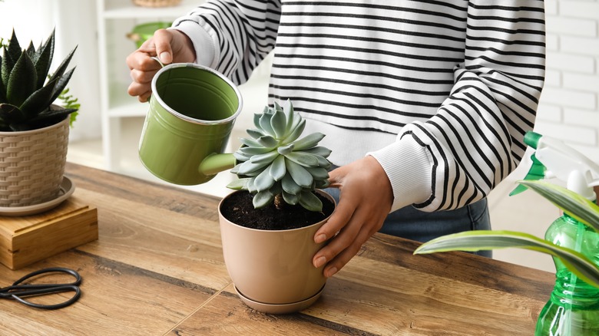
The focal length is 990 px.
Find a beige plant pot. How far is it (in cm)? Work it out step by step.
Location: (273, 265)
Edges: (220, 233), (320, 293)
Apparent size = √((320 − 220)² + (293 − 233)²) = 117 px
Real size ≈ 14.5 cm
Distance = focal length × real size ÷ apparent size = 990 × 14.5 ÷ 117 = 122.7 cm
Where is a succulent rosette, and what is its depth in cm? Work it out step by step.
Location: (282, 160)
Edges: (264, 107), (306, 209)
Apparent size = √((306 − 264)² + (209 − 107)²) = 110 px
Real size ≈ 13.1 cm
Distance = focal length × real size ÷ apparent size = 990 × 13.1 ÷ 110 = 117.9 cm
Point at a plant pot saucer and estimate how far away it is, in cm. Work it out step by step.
Location: (279, 306)
Edges: (243, 302), (317, 299)
Apparent size = √((317 − 243)² + (302 − 299)²) = 74 px
Real size ≈ 9.4 cm
Distance = focal length × real size ÷ apparent size = 990 × 9.4 ÷ 74 = 125.8 cm
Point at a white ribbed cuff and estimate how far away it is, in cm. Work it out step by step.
Location: (406, 171)
Edges: (398, 140), (415, 202)
Apparent size = √((415 − 398)² + (202 − 140)²) = 64 px
Real size ≈ 8.7 cm
Distance = focal length × real size ÷ apparent size = 990 × 8.7 ÷ 64 = 134.6 cm
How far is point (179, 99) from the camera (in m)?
1.394
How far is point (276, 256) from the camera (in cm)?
122.1
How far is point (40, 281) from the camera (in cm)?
135.2
